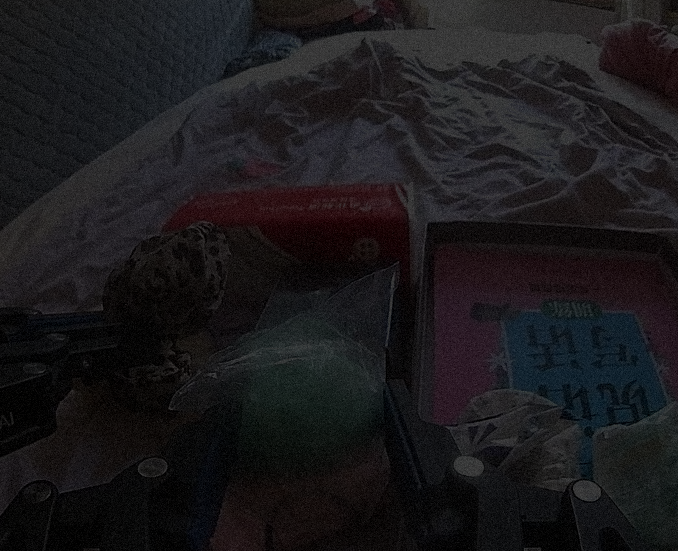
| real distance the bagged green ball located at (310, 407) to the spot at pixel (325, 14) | 1.92 metres |
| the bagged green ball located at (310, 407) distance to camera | 0.09 metres |
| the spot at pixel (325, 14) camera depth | 1.57 metres |
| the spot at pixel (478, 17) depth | 2.29 metres |
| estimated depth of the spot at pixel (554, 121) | 0.55 metres |
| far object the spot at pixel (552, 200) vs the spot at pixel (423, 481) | the spot at pixel (552, 200) |
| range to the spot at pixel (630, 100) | 0.66 metres |
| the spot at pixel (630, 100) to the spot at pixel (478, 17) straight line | 2.20 metres |
